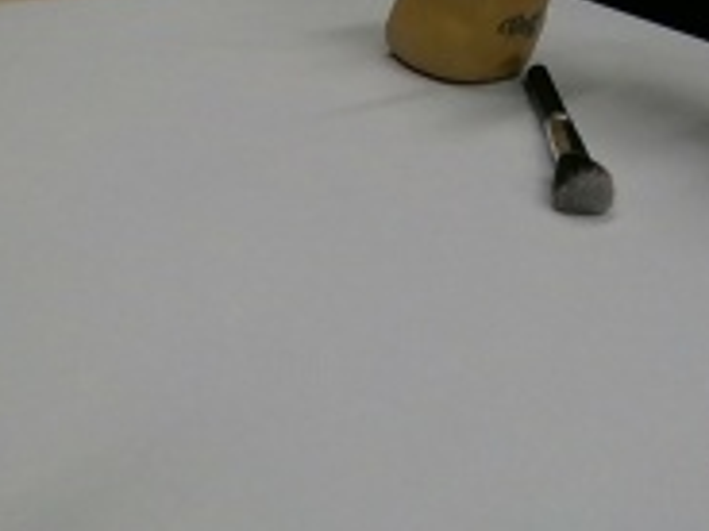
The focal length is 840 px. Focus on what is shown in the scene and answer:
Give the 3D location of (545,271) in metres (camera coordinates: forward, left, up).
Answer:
(0.305, -0.066, -0.002)

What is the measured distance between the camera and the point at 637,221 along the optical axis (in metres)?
0.35

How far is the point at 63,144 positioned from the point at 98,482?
0.17 m

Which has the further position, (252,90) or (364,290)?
(252,90)

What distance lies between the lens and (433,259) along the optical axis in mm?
296

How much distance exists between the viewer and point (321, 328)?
24.8 cm

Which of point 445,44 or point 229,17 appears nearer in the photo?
point 445,44

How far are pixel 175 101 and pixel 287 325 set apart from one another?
0.534 feet

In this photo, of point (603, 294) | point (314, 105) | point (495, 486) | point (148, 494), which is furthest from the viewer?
point (314, 105)

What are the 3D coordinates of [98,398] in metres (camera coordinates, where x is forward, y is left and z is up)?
(0.203, 0.064, -0.033)

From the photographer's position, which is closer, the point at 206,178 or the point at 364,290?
the point at 364,290

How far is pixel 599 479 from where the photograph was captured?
221 mm

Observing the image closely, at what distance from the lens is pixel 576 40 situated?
22.42 inches

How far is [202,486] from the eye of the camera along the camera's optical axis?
0.616 ft

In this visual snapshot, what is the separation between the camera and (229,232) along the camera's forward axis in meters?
0.28

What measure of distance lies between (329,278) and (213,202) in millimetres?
57

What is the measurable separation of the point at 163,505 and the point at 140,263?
95 mm

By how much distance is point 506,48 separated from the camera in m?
0.44

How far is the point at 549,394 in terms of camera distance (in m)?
0.25

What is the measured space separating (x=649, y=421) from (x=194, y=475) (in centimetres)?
13.1

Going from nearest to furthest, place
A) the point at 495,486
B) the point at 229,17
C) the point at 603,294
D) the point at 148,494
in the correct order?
the point at 148,494, the point at 495,486, the point at 603,294, the point at 229,17

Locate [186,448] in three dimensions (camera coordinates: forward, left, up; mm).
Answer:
(196, 40, -44)

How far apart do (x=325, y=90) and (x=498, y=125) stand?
0.281 ft
